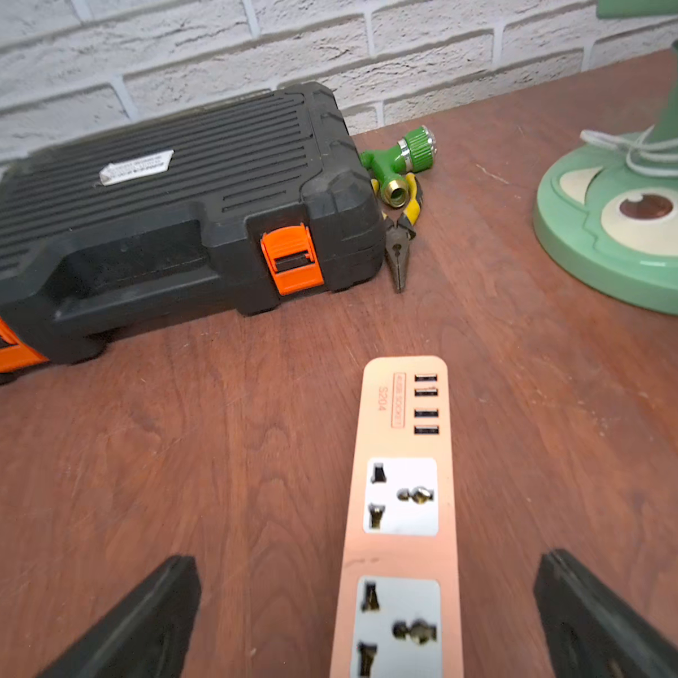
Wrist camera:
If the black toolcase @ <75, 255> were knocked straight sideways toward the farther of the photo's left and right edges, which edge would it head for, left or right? right
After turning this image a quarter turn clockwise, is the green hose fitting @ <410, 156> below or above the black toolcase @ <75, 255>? below
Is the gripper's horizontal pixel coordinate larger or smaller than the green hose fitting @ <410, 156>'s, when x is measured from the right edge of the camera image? larger
